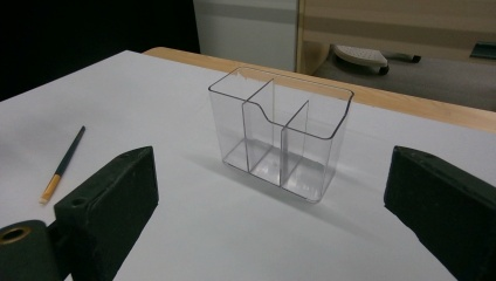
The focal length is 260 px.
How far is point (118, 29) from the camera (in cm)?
118.5
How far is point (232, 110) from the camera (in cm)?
24.9
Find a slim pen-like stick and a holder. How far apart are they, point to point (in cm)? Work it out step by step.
Slim pen-like stick: pixel (61, 169), depth ≈ 31.8 cm
Holder: pixel (281, 114), depth ≈ 29.0 cm
Offset across the image ≈ 28.1 cm
Depth offset = 31.8 - 29.0 = 2.8 cm
Straight-line distance = sqrt(offset across the image^2 + depth offset^2) = sqrt(28.1^2 + 2.8^2) = 28.2 cm
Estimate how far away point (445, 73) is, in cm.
164.1
